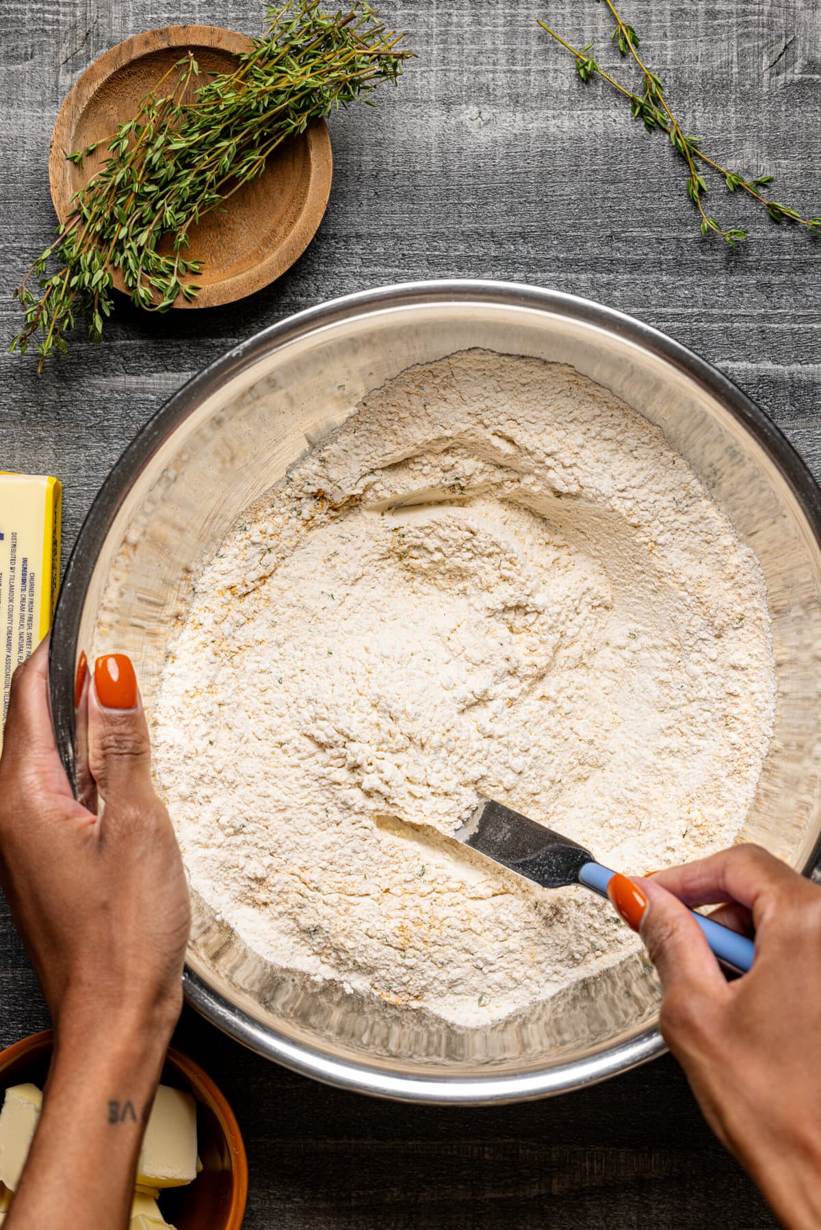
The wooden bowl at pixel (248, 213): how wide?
roughly 5.2 inches
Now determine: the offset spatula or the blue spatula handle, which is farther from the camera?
the offset spatula
